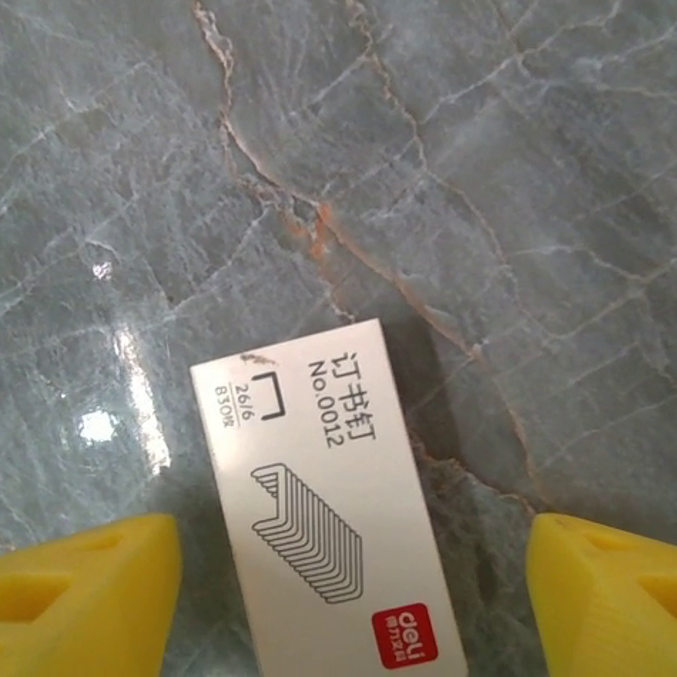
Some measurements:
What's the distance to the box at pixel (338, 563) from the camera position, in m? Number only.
0.084
